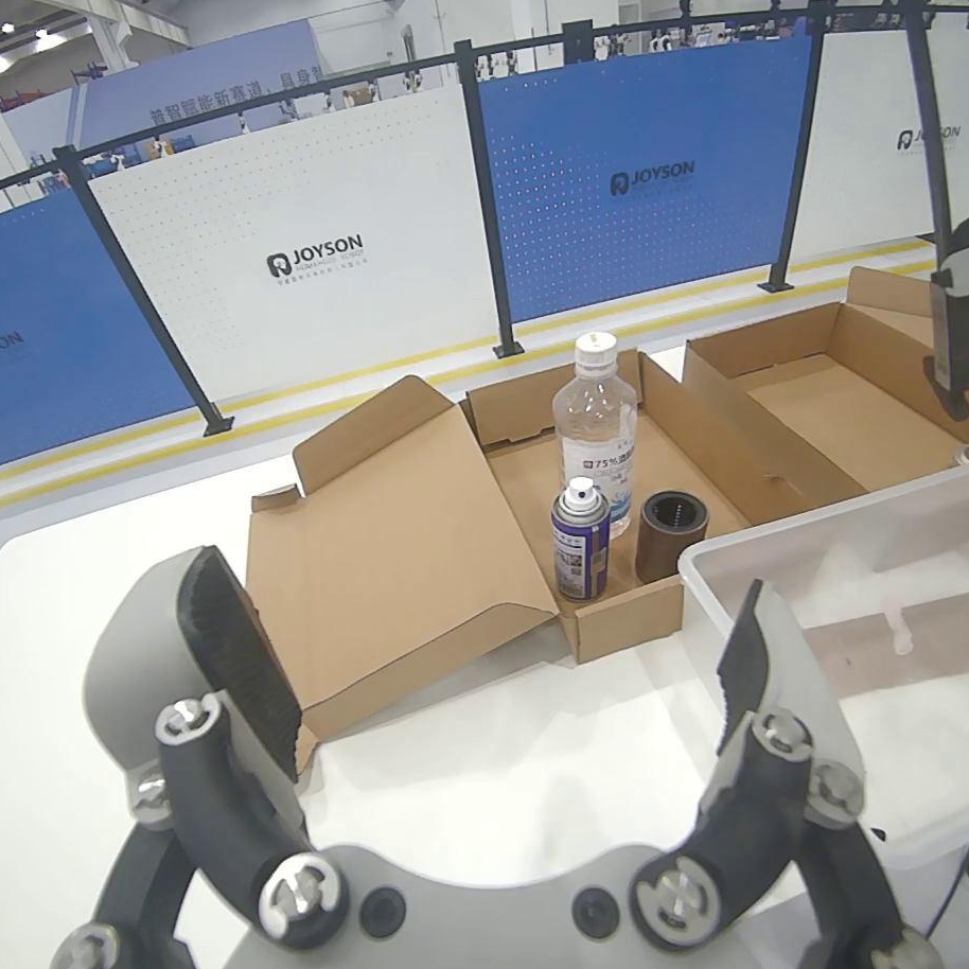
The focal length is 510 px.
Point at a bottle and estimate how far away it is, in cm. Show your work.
Position in the image: (595, 409)
Endpoints: (558, 435), (634, 435)
Apparent span = 634 − 558 = 76 px
Actual span ≈ 6.0 cm
Depth = focal length × actual span / apparent span = 510 × 6.0 / 76 = 40.3 cm
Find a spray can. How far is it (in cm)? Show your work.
Position in the image: (580, 514)
Endpoints: (553, 539), (610, 539)
Apparent span = 610 − 553 = 57 px
Actual span ≈ 4.2 cm
Depth = focal length × actual span / apparent span = 510 × 4.2 / 57 = 37.6 cm
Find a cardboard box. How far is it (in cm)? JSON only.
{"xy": [830, 386], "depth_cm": 58.7}
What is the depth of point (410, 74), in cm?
190.4
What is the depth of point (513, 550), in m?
0.399
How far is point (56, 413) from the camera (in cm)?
233.6
